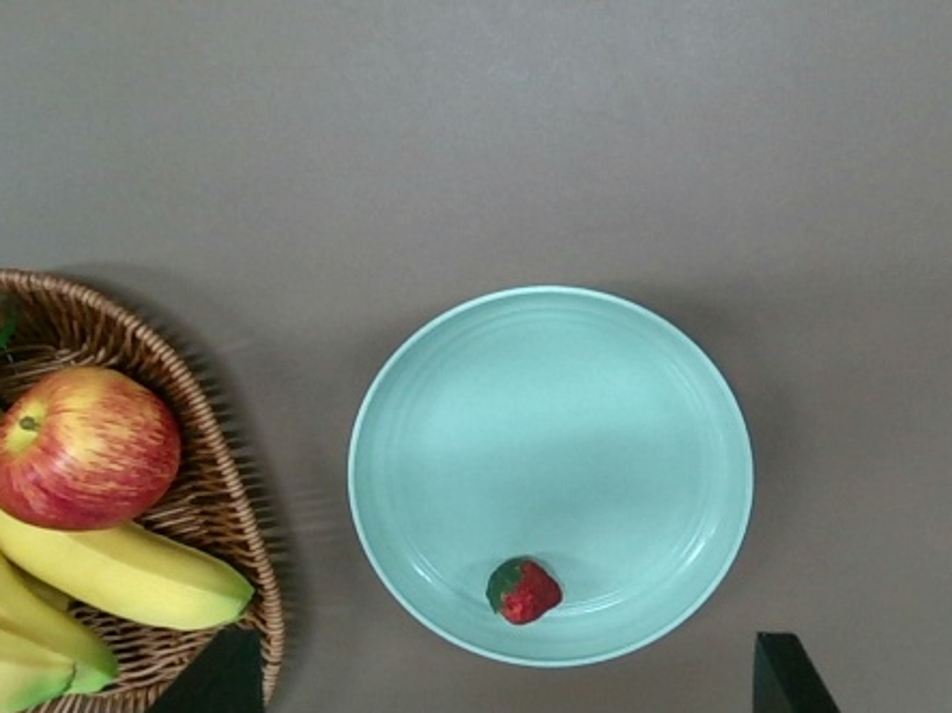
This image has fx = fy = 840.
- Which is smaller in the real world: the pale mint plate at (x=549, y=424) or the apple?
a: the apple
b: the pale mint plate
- a
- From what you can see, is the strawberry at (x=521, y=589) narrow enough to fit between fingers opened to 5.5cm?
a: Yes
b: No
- a
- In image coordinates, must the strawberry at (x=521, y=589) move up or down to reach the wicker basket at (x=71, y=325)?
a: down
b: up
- b
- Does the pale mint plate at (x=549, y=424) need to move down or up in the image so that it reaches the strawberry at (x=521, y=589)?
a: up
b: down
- b
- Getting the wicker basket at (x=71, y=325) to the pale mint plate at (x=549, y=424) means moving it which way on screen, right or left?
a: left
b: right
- b
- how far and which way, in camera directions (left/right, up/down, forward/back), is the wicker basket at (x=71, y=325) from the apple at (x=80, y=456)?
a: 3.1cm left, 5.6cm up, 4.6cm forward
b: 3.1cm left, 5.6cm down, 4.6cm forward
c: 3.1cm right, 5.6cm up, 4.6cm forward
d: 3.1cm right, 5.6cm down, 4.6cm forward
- a
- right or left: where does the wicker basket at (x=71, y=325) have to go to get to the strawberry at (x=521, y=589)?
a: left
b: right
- b
